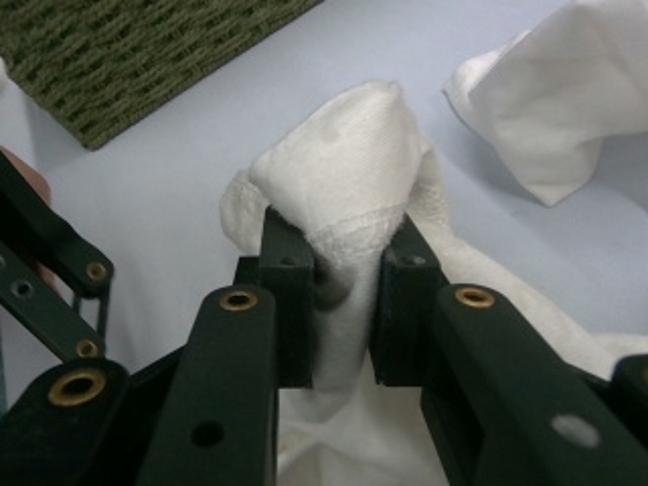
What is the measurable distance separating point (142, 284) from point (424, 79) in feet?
0.607

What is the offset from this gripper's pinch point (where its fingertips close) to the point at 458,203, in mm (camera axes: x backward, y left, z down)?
(-86, -57, -24)

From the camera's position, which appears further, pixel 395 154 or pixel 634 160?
pixel 634 160

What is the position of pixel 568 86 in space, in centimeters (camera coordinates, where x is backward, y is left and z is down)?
(-15.9, -8.5, -5.5)

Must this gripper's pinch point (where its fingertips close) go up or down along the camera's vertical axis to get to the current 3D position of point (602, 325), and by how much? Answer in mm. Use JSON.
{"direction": "down", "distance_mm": 22}

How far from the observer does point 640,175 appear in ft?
0.601

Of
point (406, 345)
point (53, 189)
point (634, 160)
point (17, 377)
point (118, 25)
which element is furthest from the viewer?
point (53, 189)

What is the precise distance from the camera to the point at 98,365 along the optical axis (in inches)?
2.40

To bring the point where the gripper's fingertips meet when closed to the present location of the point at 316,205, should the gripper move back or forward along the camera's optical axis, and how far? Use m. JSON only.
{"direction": "back", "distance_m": 0.022}

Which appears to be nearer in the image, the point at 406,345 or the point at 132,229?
the point at 406,345

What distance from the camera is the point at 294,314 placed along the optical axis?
0.083m

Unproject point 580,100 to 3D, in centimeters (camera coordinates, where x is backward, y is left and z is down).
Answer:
(-16.1, -9.1, -5.1)

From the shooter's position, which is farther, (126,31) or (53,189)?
(53,189)

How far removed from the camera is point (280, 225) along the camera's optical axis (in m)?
0.097

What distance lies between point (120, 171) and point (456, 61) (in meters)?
0.209

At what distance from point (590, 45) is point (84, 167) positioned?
0.283m

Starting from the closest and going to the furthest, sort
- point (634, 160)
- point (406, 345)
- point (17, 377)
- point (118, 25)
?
point (406, 345), point (634, 160), point (17, 377), point (118, 25)

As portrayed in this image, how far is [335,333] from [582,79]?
13.1 centimetres

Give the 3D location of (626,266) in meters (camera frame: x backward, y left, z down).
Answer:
(-0.167, -0.111, 0.009)

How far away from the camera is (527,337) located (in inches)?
2.64

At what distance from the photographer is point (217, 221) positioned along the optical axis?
0.230 m

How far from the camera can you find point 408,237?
9.4 cm

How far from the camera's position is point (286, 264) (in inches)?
3.32

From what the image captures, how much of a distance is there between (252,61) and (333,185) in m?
0.231

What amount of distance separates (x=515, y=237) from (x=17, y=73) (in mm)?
272

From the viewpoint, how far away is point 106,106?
272mm

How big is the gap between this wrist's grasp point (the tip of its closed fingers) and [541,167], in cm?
11.2
